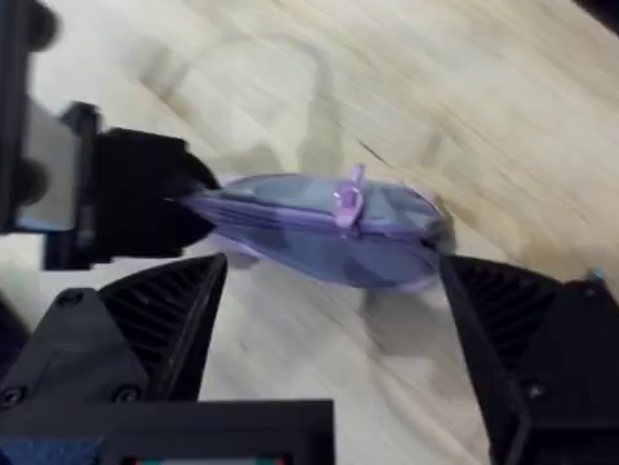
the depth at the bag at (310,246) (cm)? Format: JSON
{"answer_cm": 33.2}
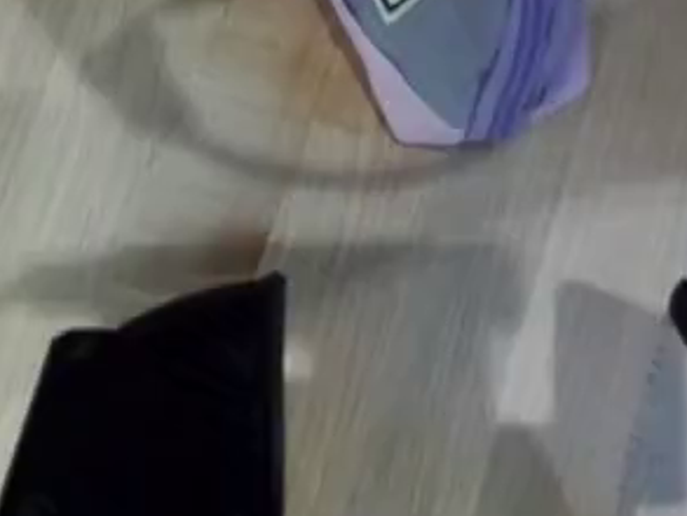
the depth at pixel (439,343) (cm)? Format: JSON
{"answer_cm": 29.5}
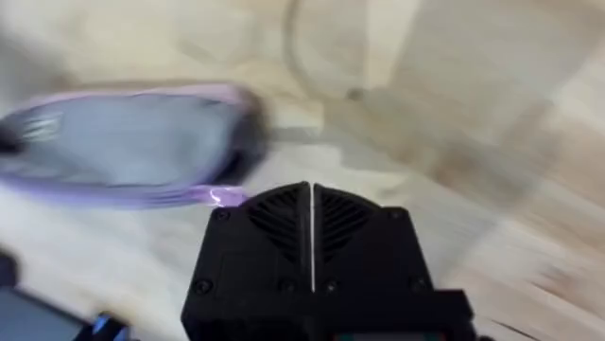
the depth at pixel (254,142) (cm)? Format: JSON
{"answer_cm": 29.8}
